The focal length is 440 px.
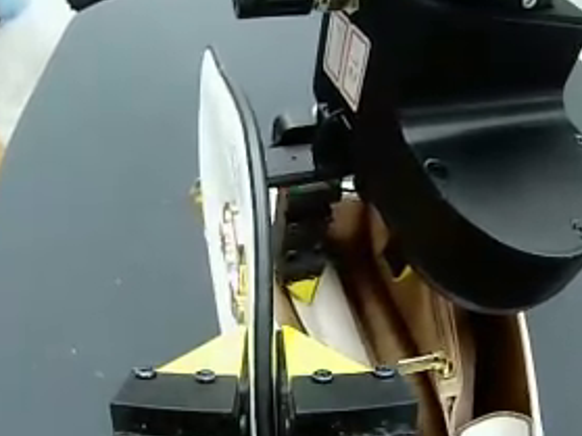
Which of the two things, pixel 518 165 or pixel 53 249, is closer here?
pixel 518 165

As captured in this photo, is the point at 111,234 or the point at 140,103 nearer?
the point at 111,234

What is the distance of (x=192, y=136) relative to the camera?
1.413 feet

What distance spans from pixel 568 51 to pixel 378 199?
0.255ft

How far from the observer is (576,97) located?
375 mm

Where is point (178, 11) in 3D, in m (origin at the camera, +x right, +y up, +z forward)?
(-0.165, 0.303, 0.585)

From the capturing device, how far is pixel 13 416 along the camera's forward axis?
293 millimetres

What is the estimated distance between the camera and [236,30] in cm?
52.7

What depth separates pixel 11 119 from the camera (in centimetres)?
198.8

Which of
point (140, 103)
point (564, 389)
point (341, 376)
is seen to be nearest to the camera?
point (341, 376)

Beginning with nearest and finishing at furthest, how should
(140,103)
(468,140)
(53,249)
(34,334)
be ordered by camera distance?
(468,140) → (34,334) → (53,249) → (140,103)

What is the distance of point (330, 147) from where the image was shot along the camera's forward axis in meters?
0.16

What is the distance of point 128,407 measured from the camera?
7.6 cm

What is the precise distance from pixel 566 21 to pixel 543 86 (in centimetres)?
2.3

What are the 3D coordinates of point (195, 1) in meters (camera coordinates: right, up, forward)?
(-0.142, 0.324, 0.594)

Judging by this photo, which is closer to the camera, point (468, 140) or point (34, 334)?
point (468, 140)

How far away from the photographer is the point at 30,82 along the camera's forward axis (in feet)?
7.09

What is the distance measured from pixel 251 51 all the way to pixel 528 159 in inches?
17.24

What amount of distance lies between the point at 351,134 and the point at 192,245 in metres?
0.25

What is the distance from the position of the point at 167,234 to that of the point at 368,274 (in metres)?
0.18

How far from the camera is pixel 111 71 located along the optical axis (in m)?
0.53

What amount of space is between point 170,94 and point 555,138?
0.43 meters

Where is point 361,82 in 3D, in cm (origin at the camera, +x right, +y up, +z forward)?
(2.2, 4.1, 12.9)
